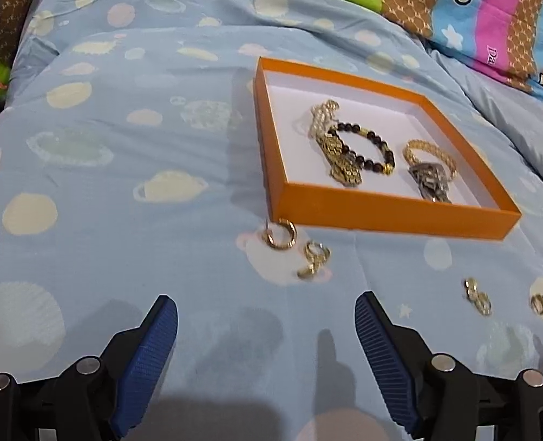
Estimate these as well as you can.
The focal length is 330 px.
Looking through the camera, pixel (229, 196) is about 203 millimetres away.
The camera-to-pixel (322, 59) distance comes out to 448 millimetres.
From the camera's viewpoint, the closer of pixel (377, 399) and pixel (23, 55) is pixel (377, 399).
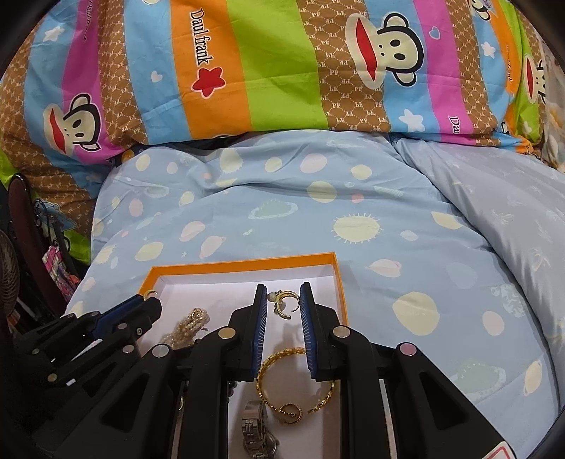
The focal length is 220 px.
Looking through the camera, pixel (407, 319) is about 162 millimetres away.
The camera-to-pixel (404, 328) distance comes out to 156 millimetres.
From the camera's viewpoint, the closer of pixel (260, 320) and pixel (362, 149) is pixel (260, 320).
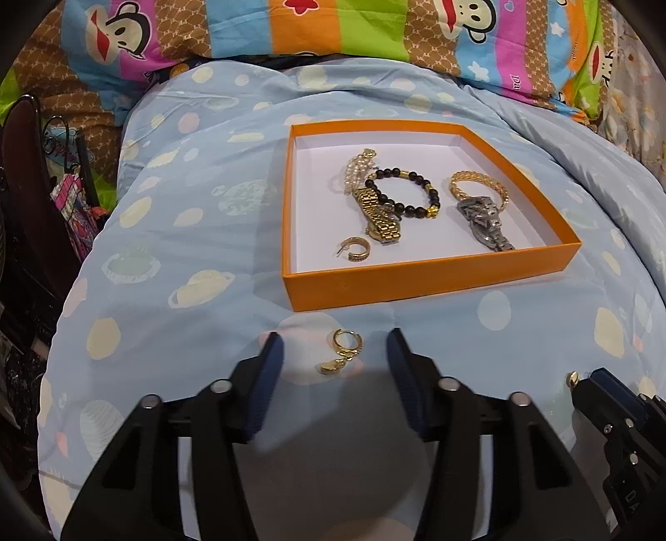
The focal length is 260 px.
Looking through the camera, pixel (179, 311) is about 136 millimetres away.
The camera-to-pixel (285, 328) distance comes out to 129 millimetres.
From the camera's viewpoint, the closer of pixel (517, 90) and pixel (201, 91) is pixel (201, 91).
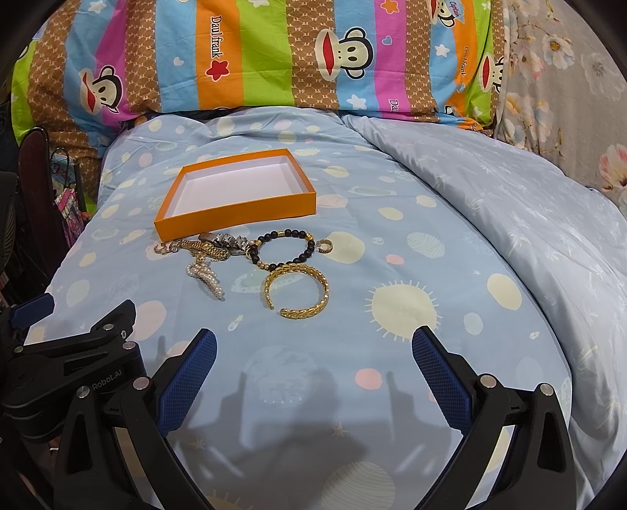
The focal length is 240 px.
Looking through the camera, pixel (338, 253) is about 257 millimetres away.
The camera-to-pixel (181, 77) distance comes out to 465 millimetres.
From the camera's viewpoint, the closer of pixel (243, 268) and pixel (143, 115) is pixel (243, 268).
